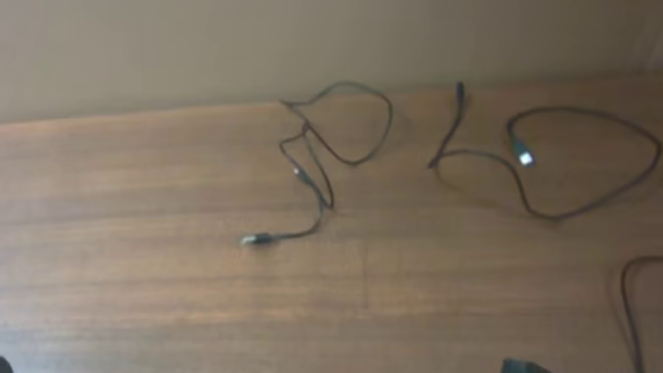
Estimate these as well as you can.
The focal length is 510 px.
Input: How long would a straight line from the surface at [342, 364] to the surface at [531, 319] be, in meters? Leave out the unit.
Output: 0.181
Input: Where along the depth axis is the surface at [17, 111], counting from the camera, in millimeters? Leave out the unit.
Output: 744
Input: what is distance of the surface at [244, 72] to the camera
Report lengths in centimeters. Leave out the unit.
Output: 74.1
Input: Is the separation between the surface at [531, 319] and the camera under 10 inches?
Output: no
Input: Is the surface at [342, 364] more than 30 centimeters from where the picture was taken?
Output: yes
